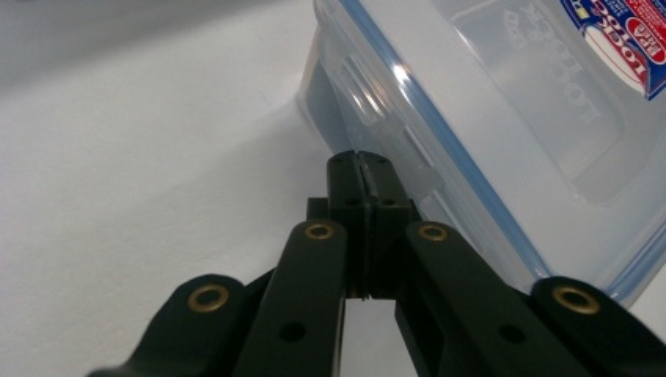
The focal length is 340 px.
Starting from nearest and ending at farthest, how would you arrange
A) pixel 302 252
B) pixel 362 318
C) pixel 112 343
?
pixel 302 252, pixel 112 343, pixel 362 318

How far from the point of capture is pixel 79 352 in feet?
0.349

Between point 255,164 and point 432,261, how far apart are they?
0.093 meters

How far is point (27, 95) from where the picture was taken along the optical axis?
124 millimetres

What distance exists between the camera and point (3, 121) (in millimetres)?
119

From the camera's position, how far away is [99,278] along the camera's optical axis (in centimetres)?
11.4

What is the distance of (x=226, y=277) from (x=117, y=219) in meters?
0.078

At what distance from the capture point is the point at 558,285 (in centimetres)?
6.4

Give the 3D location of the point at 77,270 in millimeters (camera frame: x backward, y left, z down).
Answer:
(-113, 85, 27)

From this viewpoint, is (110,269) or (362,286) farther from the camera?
(110,269)

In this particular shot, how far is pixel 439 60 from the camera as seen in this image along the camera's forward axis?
0.621 feet

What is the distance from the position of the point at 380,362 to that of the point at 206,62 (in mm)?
144

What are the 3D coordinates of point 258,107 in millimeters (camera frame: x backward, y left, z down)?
(-149, 33, -36)

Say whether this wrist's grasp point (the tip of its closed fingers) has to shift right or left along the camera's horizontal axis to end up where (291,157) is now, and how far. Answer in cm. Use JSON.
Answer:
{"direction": "left", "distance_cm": 2.3}

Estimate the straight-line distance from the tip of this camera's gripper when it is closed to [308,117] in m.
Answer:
0.057

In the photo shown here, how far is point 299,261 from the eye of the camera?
69 millimetres

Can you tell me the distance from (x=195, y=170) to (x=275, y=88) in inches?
2.03

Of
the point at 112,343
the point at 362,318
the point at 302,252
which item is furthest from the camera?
the point at 362,318

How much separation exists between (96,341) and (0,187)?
61mm

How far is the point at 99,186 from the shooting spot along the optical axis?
12.2 cm

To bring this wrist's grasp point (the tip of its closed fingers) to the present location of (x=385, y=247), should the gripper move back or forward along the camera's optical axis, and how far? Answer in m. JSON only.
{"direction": "back", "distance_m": 0.022}

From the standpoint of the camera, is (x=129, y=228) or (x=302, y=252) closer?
(x=302, y=252)

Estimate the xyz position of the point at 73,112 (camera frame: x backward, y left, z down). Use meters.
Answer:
(-0.127, 0.098, -0.029)

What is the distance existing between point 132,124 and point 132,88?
0.016 metres

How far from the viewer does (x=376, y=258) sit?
87 millimetres

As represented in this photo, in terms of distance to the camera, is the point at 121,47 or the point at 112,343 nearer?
the point at 112,343

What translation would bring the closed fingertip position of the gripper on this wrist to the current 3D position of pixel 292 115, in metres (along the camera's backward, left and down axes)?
(-0.045, 0.023, -0.028)
